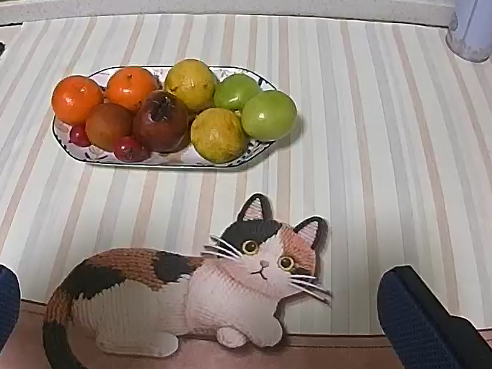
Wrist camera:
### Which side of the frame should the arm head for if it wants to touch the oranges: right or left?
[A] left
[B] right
[A] left

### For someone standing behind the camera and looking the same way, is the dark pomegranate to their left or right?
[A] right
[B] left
[B] left

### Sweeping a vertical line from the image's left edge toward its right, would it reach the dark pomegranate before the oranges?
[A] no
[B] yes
[A] no

